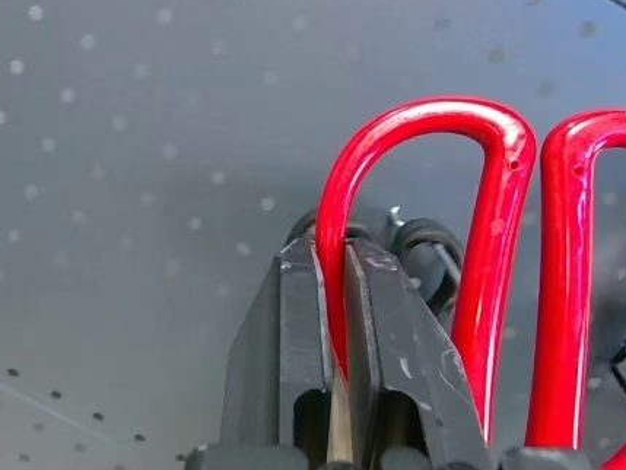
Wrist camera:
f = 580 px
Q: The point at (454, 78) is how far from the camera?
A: About 22.6 centimetres.
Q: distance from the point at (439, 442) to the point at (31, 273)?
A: ~23.9 centimetres
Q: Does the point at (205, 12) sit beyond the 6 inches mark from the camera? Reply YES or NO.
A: YES
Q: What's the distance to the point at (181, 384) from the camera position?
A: About 27.3 centimetres.
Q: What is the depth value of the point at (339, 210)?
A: Roughly 12.3 centimetres from the viewpoint.
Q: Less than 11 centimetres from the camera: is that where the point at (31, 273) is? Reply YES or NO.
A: NO
